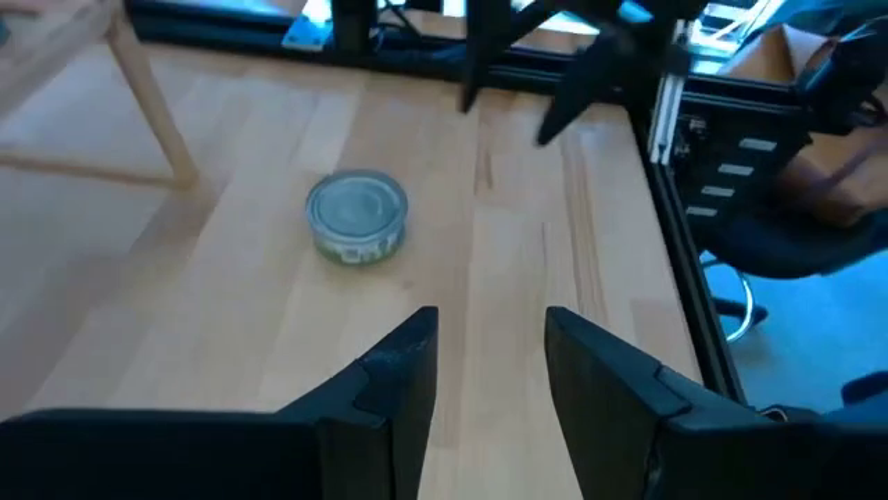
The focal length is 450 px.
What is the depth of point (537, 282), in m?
0.39
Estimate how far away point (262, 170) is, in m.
0.44
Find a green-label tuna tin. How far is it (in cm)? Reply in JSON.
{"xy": [355, 206], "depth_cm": 37.5}
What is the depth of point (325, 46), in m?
0.54
